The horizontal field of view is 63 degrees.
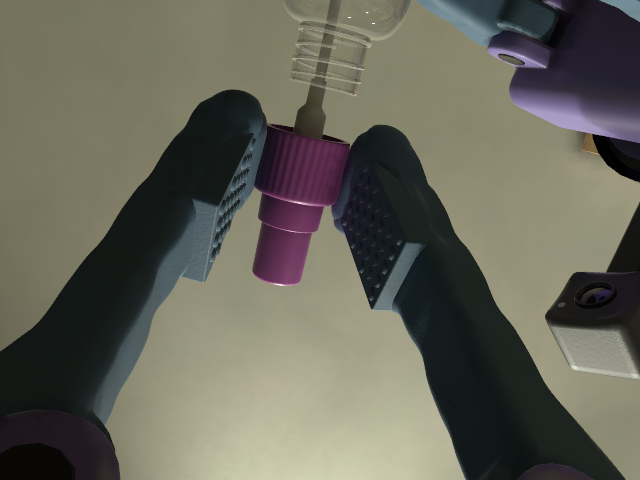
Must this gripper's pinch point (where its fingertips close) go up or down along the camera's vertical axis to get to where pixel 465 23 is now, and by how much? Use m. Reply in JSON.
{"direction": "up", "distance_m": 0.049}

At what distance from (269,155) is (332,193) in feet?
0.058

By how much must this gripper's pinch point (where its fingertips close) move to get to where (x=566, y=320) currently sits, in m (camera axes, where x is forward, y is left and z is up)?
(0.018, -0.077, -0.044)

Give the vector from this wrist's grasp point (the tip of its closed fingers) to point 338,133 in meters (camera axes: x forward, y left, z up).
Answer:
(0.902, -0.041, 0.190)

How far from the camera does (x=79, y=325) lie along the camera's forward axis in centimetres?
7.0

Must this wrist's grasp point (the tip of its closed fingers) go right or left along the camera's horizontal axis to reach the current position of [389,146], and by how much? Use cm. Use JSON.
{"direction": "right", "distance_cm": 2.1}

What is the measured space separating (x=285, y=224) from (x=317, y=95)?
32mm

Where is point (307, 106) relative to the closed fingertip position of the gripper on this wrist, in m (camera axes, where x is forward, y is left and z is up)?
(-0.007, -0.002, 0.012)

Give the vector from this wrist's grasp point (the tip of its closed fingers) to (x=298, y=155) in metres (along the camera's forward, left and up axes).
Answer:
(-0.013, 0.000, -0.001)

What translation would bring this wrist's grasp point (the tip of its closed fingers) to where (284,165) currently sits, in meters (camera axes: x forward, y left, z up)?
(-0.012, 0.003, -0.003)

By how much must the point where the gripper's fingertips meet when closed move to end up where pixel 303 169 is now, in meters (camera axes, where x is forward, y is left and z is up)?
(-0.012, -0.001, -0.004)

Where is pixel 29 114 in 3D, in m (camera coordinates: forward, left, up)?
(0.947, 0.525, 0.227)

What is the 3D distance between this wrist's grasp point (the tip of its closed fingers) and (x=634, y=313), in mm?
99

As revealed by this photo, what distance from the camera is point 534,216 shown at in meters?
1.151

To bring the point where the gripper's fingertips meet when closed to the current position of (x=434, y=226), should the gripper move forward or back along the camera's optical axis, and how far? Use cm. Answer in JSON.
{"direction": "back", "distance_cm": 2.3}

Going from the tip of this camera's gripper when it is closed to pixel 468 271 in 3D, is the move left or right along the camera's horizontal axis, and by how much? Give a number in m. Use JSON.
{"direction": "right", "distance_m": 0.034}

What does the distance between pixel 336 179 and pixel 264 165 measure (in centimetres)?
1.8

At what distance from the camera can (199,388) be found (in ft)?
3.813

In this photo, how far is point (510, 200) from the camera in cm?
113.1

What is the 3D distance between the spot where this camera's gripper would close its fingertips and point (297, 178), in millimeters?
13
